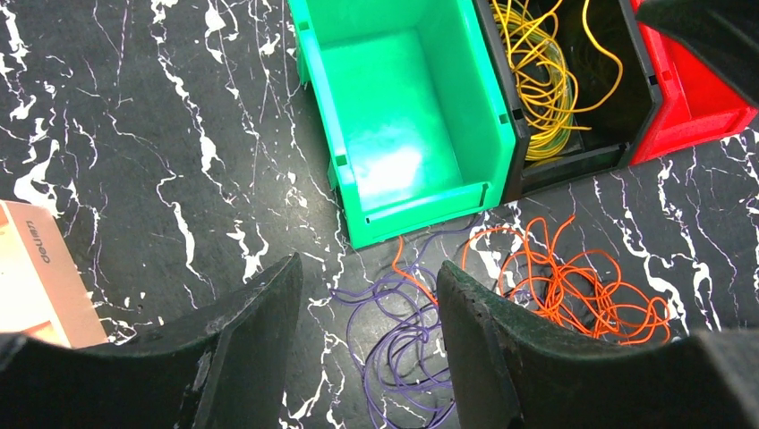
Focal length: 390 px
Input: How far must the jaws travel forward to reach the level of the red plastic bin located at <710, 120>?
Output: 187 mm.
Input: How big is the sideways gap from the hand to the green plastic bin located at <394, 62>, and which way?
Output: 21 mm to the right.
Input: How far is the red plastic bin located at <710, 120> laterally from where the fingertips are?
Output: 286 mm to the right.
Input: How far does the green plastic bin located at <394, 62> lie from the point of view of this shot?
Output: 329 mm.
